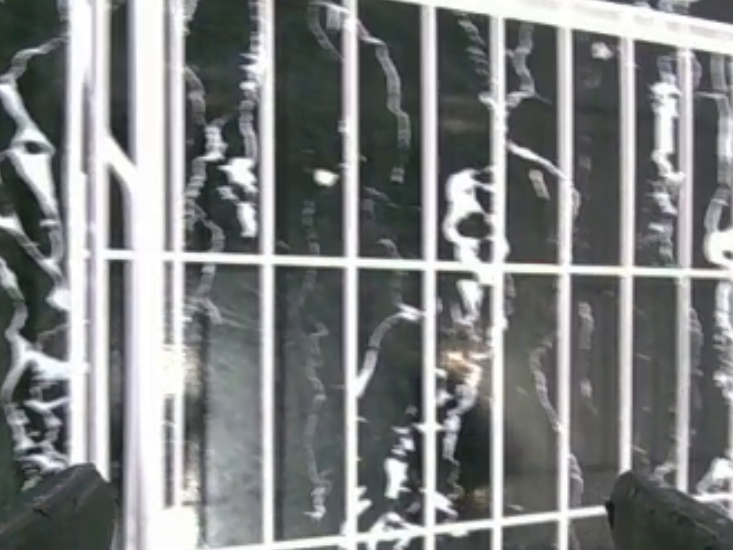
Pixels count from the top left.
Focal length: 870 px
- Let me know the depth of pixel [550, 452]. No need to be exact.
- 0.34 m
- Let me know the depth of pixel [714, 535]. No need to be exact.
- 0.11 m
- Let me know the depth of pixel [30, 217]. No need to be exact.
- 0.27 m
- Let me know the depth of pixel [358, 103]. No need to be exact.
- 0.32 m
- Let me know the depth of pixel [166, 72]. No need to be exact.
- 0.30 m
